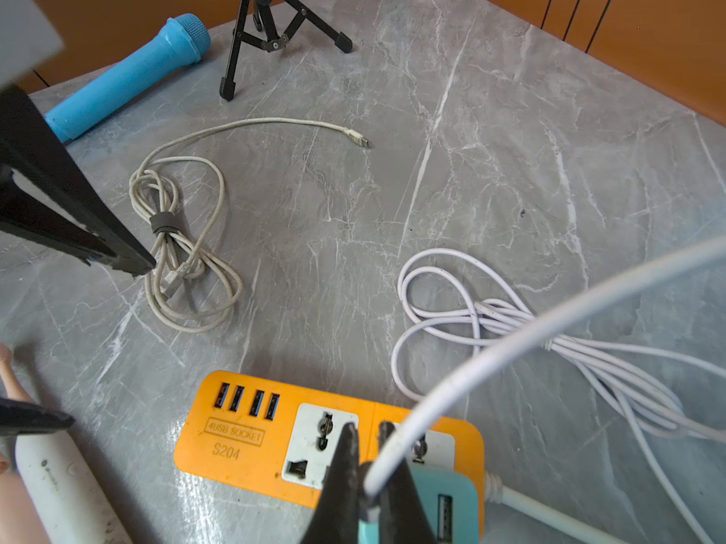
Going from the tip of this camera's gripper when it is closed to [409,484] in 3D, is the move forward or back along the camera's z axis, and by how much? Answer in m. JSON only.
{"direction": "back", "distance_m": 0.026}

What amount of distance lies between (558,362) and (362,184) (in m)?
0.20

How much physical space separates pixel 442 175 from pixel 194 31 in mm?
383

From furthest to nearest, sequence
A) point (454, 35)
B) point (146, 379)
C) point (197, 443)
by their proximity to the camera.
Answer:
1. point (454, 35)
2. point (146, 379)
3. point (197, 443)

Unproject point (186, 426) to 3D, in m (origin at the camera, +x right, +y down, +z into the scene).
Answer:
(-0.095, 0.078, 0.169)

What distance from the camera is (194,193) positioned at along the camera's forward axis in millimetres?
304

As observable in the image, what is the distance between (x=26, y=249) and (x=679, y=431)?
1.706 ft

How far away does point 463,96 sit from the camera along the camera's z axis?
0.33m

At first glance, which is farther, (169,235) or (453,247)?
(169,235)

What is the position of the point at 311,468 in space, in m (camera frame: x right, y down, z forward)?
(-0.025, 0.088, 0.149)

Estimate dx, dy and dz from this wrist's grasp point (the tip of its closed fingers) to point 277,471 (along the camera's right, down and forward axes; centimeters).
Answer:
(-4.4, 4.2, 5.6)

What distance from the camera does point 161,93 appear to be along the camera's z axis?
399 millimetres

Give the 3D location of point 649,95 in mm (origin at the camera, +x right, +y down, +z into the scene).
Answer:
(296, -170, 305)

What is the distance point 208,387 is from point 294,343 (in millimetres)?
59

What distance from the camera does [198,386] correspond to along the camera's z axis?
0.21 meters

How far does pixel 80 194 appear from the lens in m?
0.13

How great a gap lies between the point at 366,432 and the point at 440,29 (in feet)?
1.55

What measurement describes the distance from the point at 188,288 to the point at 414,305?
7.18 inches

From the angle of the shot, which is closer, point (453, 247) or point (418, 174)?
point (453, 247)

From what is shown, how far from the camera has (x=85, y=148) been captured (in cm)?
36.1

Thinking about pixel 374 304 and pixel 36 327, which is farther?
pixel 36 327

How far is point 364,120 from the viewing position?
0.33m

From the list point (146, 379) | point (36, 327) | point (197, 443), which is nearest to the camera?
point (197, 443)

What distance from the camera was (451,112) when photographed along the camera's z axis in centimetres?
32.3

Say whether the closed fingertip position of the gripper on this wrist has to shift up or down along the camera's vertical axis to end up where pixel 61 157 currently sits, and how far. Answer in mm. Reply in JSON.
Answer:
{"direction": "up", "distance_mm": 91}

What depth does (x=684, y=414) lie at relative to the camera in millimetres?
174

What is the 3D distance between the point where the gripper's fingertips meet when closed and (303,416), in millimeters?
77
